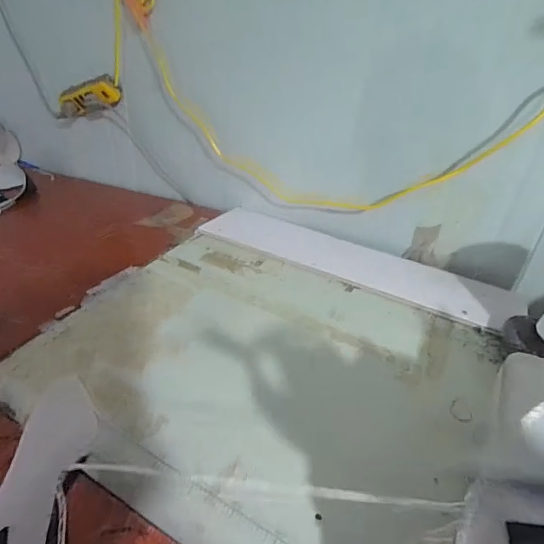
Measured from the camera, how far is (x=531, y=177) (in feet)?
2.310

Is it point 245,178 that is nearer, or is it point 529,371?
point 529,371

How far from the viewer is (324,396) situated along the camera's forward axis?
55.3cm

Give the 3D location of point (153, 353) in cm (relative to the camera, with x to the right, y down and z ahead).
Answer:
(-16.5, 11.2, 57.3)

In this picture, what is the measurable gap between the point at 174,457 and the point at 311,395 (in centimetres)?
18.8

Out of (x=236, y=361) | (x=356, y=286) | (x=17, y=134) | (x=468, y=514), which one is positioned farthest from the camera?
(x=17, y=134)

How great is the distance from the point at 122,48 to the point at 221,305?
0.662m

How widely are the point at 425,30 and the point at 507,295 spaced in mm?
507

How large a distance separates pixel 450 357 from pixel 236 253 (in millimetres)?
413

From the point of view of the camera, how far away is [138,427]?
0.481 meters

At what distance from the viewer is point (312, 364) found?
1.951 feet

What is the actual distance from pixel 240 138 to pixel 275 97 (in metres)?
0.114

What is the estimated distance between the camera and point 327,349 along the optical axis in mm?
621

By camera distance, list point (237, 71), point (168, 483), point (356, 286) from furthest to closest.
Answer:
1. point (237, 71)
2. point (356, 286)
3. point (168, 483)

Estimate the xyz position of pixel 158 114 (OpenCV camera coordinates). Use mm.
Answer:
(-273, -378, 970)

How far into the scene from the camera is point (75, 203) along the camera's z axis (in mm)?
971

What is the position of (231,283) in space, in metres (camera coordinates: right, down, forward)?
(-0.073, 0.019, 0.728)

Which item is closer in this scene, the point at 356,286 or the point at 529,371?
the point at 529,371

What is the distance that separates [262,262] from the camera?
79.5cm

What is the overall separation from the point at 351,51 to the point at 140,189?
62.0cm

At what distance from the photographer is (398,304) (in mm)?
714

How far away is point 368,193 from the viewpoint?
897mm

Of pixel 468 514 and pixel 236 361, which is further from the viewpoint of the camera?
pixel 236 361
